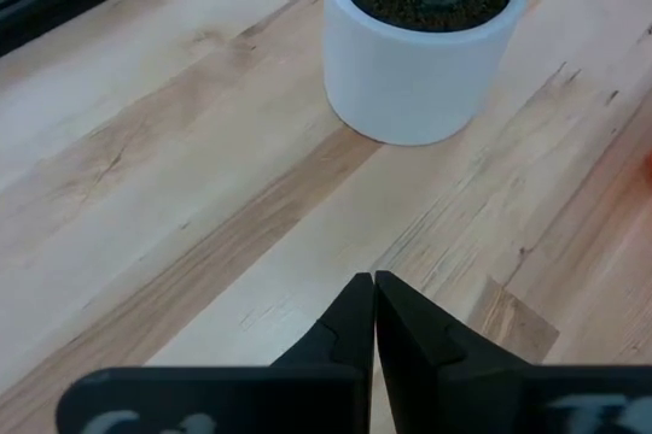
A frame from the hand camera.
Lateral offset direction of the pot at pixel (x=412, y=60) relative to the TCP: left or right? right
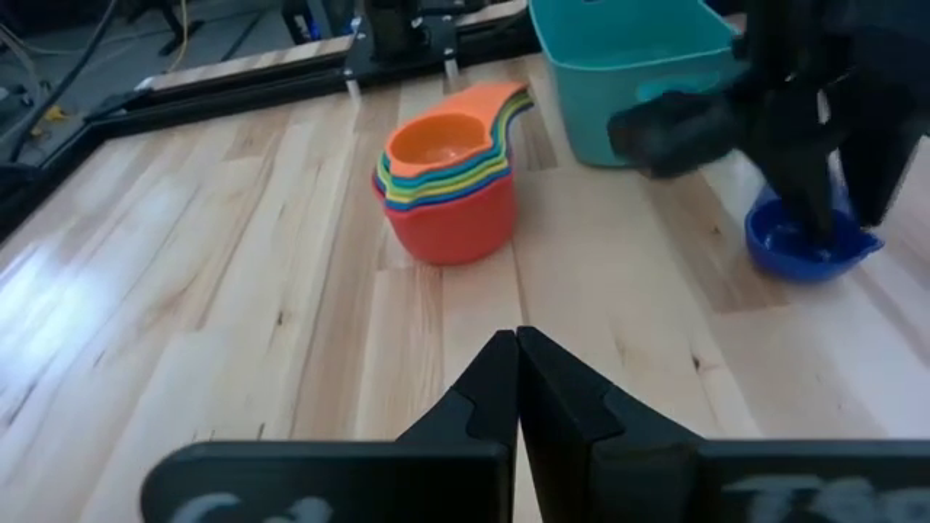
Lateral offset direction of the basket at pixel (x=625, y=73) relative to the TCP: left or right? right
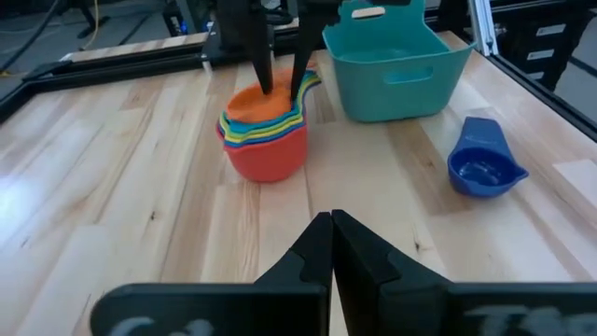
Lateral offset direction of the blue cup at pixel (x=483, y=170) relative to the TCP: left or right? right
